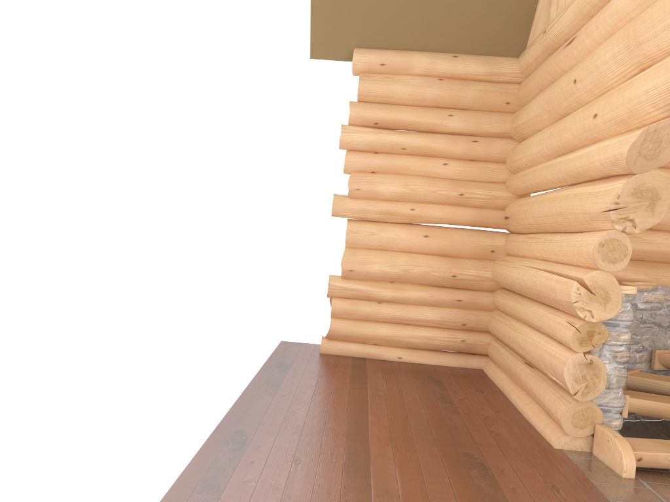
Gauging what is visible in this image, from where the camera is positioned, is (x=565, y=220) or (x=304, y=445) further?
(x=565, y=220)

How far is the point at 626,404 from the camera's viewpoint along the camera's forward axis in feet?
17.4

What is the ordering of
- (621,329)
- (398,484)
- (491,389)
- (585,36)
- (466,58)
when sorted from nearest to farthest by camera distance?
(398,484) → (621,329) → (585,36) → (491,389) → (466,58)

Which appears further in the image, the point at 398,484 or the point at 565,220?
the point at 565,220

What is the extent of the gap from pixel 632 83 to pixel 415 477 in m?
3.37

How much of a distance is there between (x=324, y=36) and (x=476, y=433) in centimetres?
563

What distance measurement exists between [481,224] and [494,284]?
0.86m

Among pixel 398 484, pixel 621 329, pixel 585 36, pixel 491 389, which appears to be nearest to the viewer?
pixel 398 484

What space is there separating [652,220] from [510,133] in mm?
3535

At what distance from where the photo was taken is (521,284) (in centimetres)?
652

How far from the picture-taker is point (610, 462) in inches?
190

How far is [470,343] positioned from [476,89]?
3544 mm

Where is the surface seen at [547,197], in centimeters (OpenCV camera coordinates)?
(233, -59, 638)

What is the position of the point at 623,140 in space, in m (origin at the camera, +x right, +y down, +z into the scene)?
(2.21, -0.84, 4.44)

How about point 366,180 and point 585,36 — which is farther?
point 366,180

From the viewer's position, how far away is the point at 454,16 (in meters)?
7.79

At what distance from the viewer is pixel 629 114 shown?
4426 millimetres

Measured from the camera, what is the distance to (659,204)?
4699mm

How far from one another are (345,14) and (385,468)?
19.7 feet

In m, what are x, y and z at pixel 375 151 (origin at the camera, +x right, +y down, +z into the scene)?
(0.57, -1.41, 8.23)

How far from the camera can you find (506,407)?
637 centimetres

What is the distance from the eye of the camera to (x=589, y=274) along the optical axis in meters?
5.07

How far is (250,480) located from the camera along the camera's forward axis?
4.02 meters
